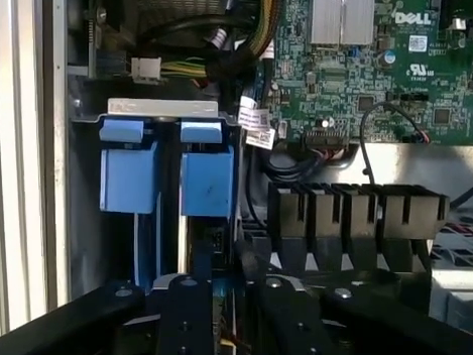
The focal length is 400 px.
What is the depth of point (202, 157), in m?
0.162
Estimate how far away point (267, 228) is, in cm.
24.7
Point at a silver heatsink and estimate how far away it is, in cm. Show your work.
Position in the image: (342, 5)
Opposite edges: (312, 13), (373, 13)
Size in the image = 373 - 312 = 61 px
Physical size ≈ 4.4 cm
Depth = focal length × physical size / size in the image = 400 × 4.4 / 61 = 28.9 cm
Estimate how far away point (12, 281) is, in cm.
34.2
